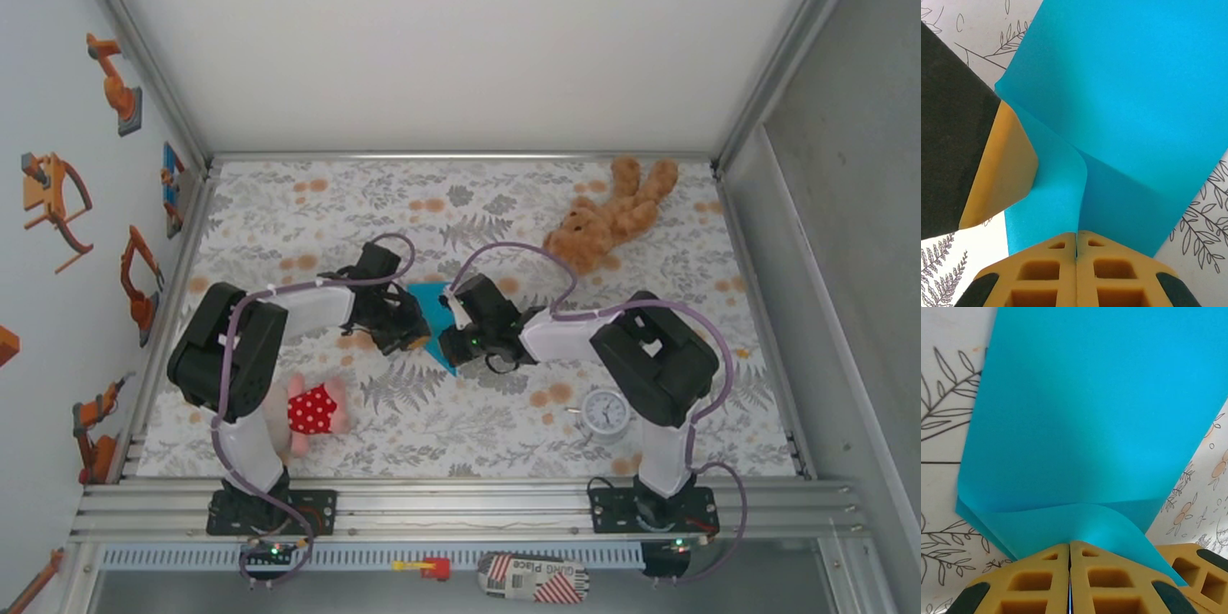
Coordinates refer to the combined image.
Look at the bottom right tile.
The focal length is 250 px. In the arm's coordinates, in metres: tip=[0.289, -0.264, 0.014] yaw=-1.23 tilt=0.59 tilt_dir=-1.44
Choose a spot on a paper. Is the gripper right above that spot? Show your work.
Paper: at (1106, 409)
Spot straight below the gripper: (1063, 546)
Gap right in the picture ~ 0.015 m
Gap up in the picture ~ 0.052 m
Picture right, in the arm's axes = (cos(yaw), sin(yaw)) = (cos(-1.23), sin(-1.23)) = (0.334, -0.942)
Picture up, in the arm's axes = (-sin(yaw), cos(yaw)) = (0.942, 0.334)
Move = gap right * picture right + gap up * picture up = 0.015 * (0.334, -0.942) + 0.052 * (0.942, 0.334) = (0.054, 0.003) m
Target = tip + move = (0.289, -0.264) + (0.054, 0.003) = (0.343, -0.261) m
Distance to move = sqrt(0.054**2 + 0.003**2) = 0.054 m
Lined up (within 0.02 m)? 0.054 >= 0.02, so no
